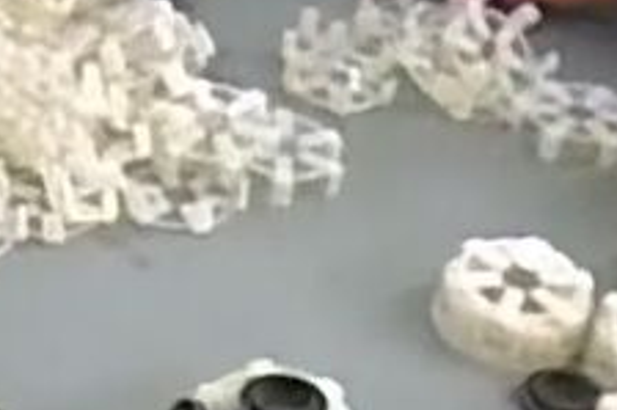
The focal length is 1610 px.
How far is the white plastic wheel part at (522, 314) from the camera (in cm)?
67.3
